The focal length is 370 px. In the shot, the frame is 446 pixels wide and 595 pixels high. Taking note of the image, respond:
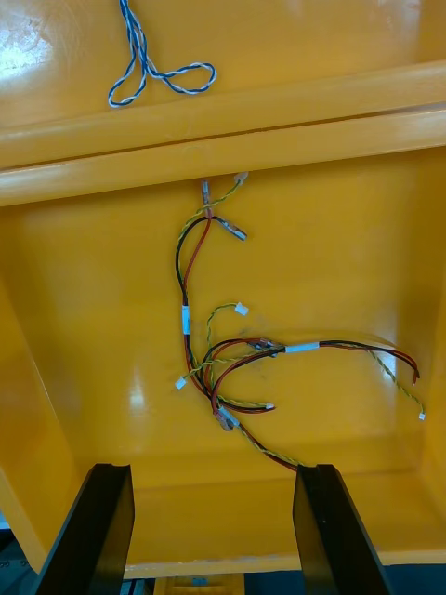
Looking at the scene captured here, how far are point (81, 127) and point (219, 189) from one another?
0.088m

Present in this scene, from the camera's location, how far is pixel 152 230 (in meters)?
0.231

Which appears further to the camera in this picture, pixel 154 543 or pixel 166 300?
pixel 154 543

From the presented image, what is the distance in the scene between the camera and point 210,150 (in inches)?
5.99

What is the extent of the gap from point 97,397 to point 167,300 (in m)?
0.105

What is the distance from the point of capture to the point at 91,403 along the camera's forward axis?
291 millimetres

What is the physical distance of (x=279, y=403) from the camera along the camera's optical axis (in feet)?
0.937

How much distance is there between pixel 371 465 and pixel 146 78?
33.4cm

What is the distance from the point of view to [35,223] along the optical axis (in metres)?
0.232

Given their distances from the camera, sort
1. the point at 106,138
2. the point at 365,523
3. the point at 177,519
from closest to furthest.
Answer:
the point at 106,138 < the point at 365,523 < the point at 177,519

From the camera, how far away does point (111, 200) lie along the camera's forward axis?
22.4 cm

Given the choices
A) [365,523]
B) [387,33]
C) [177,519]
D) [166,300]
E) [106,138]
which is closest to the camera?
[106,138]

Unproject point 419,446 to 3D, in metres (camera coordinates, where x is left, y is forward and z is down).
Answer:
(-0.170, 0.301, 0.124)

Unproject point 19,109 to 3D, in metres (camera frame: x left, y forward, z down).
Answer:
(0.110, 0.204, -0.106)

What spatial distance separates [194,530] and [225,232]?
238 mm

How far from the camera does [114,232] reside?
0.763 ft

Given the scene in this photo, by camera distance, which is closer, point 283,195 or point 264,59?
point 264,59

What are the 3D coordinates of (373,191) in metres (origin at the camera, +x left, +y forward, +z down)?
(-0.095, 0.219, -0.063)

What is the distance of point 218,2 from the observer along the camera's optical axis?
18.2cm

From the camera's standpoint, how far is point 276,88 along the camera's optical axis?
14.4 centimetres

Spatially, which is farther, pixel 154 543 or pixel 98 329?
pixel 154 543

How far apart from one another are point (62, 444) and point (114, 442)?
4.4 centimetres

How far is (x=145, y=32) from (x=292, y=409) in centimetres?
26.5
